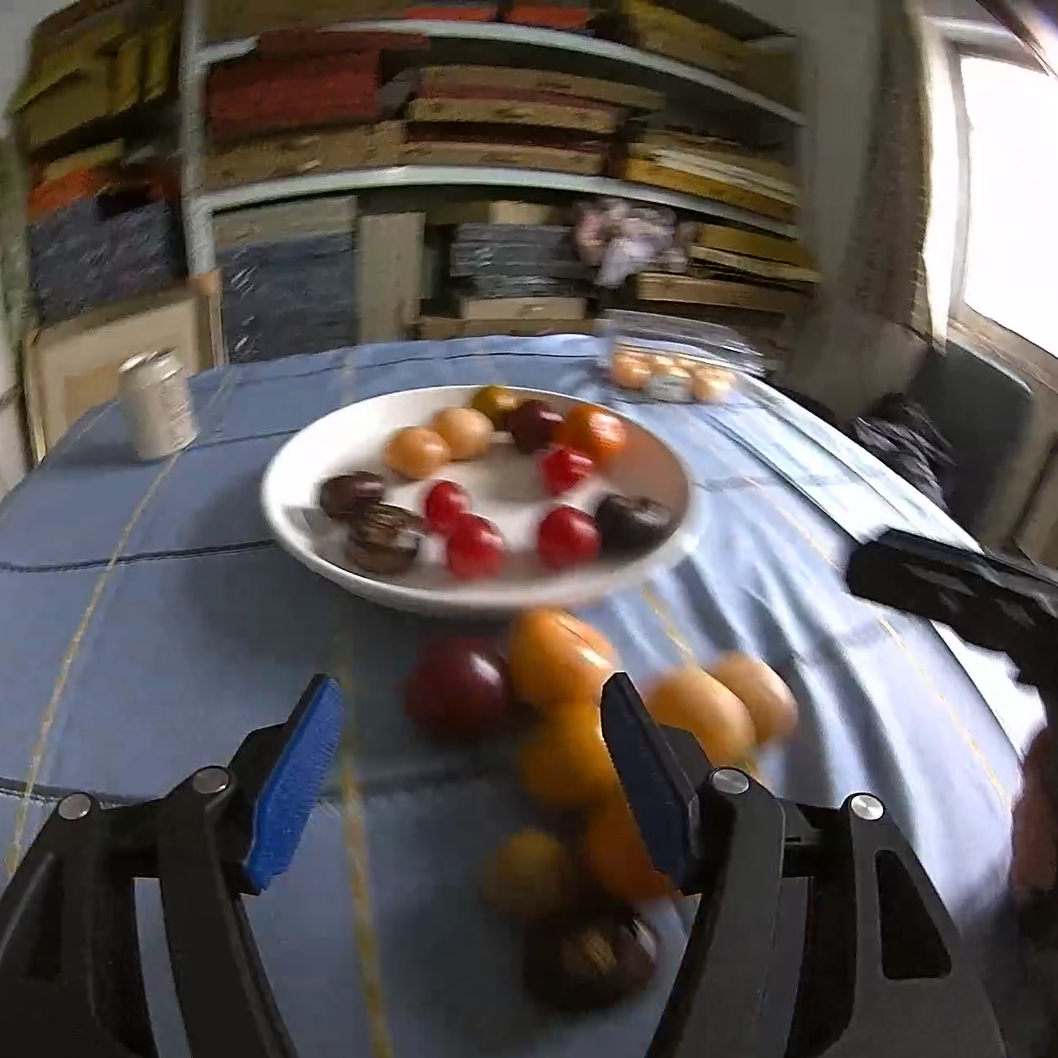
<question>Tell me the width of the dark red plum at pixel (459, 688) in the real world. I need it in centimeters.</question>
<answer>That'd be about 3.8 cm.</answer>
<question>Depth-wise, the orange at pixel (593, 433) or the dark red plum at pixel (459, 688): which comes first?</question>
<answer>Going with the dark red plum.</answer>
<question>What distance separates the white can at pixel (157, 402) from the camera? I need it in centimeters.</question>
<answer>Looks like 34.5 cm.</answer>
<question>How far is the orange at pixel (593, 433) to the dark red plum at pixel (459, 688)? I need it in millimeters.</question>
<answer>Approximately 203 mm.</answer>
